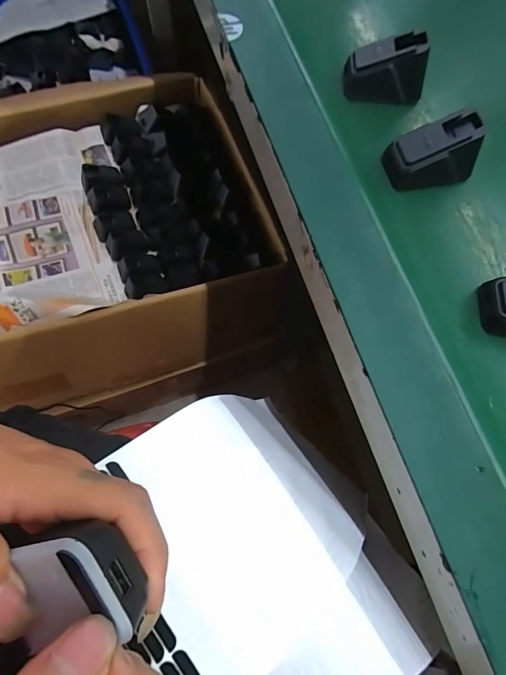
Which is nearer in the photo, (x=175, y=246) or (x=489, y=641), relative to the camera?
(x=489, y=641)

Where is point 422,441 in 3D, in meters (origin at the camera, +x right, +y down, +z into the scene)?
(0.111, 0.068, 0.235)

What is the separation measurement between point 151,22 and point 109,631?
5.663 ft

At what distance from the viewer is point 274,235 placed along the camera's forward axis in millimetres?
642

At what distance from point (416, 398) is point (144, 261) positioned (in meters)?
0.525

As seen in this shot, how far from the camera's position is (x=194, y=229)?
0.651 meters

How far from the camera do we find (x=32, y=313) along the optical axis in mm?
552

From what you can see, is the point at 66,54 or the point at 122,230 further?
the point at 66,54

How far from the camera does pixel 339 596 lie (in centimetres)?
23.7

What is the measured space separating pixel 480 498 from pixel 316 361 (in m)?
0.779

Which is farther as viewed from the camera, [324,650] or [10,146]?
[10,146]

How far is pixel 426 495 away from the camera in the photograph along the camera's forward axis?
22.5 centimetres

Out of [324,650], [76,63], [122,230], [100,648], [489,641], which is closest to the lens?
[100,648]

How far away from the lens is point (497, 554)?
0.692 ft

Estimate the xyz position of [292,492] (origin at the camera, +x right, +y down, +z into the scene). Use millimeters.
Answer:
(31, 122, 279)

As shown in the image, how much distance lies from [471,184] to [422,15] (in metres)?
0.426

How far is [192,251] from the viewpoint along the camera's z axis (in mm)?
637

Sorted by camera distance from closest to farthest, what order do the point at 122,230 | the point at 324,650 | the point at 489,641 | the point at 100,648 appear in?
the point at 100,648 → the point at 489,641 → the point at 324,650 → the point at 122,230

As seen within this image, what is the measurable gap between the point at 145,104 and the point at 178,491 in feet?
2.246

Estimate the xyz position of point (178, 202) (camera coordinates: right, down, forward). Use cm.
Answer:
(-13.9, -24.9, 67.8)

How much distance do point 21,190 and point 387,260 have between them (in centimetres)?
65.9

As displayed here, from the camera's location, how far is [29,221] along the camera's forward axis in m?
0.626

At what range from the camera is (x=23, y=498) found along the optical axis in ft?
0.444
